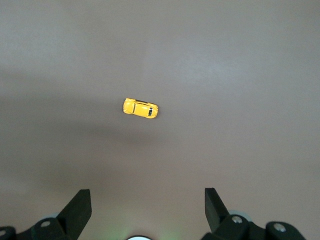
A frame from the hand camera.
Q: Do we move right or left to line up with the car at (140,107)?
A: Should be left.
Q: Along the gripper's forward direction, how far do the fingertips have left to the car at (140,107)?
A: About 419mm along the axis.
